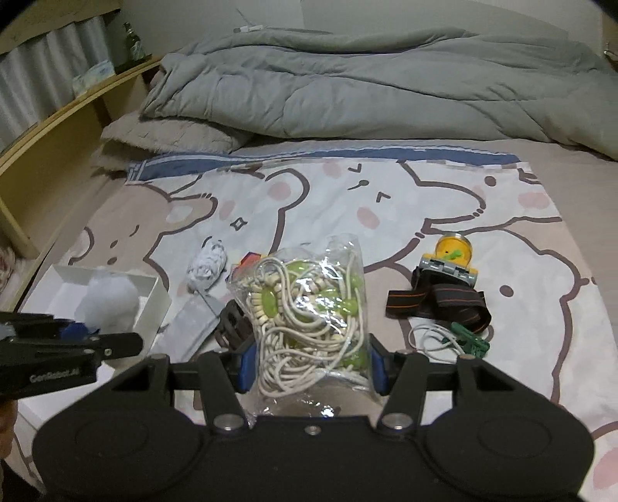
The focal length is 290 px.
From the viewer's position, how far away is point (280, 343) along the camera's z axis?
0.130 metres

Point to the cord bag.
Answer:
[309, 308]

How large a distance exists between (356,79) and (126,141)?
63.8 cm

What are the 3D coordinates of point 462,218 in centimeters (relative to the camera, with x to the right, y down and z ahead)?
(23.2, -8.1, 40.7)

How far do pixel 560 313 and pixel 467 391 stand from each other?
0.333 meters

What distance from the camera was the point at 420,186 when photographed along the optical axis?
45.6 cm

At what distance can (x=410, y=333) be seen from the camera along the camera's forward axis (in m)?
0.295

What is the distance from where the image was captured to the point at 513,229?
370 millimetres

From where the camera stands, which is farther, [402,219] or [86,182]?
[86,182]

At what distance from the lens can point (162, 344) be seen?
0.318 metres

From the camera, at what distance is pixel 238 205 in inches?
20.14

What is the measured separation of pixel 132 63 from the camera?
2.436 ft

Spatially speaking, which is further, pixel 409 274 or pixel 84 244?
pixel 84 244

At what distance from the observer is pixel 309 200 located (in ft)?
1.552

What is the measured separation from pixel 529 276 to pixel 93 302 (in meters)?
0.472

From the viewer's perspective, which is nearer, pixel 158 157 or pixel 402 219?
pixel 402 219

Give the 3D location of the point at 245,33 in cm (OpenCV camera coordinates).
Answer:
(-23.7, -80.1, 71.1)

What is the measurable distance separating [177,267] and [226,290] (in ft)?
0.394
